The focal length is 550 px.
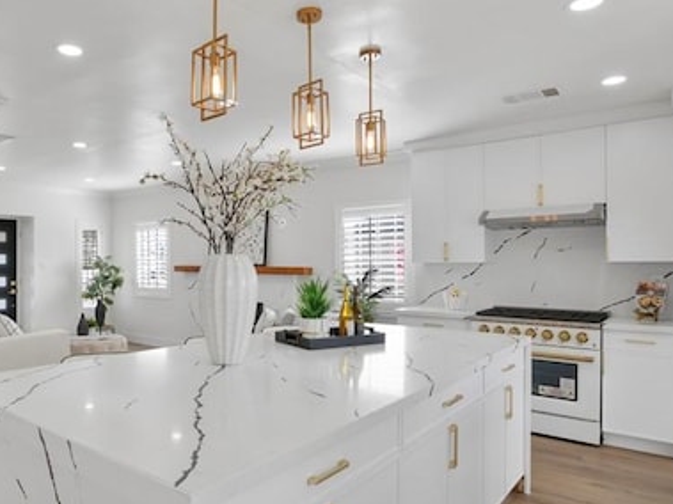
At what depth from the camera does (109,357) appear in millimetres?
2154

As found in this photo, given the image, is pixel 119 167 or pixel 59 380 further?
pixel 119 167

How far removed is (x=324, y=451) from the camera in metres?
1.36

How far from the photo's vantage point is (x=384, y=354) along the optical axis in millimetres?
2483

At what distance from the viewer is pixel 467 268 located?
551 cm

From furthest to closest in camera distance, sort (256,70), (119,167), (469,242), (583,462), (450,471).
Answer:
1. (119,167)
2. (469,242)
3. (583,462)
4. (256,70)
5. (450,471)

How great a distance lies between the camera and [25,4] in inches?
88.9

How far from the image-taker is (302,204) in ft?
22.1

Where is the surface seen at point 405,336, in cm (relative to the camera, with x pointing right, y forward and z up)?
(35, 305, -45)

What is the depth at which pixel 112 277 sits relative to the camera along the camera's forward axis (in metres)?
8.19

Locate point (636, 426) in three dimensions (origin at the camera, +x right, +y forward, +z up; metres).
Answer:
(2.03, 4.26, -1.21)

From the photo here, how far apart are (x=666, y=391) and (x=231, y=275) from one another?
349 cm

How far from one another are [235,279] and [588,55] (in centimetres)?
252

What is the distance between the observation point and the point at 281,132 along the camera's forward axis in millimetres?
4871

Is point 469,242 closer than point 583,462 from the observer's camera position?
No

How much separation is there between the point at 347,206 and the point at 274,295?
4.95ft

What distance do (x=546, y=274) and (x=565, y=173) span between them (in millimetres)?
911

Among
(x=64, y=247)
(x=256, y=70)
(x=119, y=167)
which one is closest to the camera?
(x=256, y=70)

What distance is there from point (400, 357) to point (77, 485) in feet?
4.92

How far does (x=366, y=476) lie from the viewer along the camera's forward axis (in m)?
1.58

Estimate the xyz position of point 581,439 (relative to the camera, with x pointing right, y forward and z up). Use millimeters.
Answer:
(1727, 4369, -1352)

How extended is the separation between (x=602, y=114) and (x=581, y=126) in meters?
0.16

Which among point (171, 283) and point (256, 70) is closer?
point (256, 70)
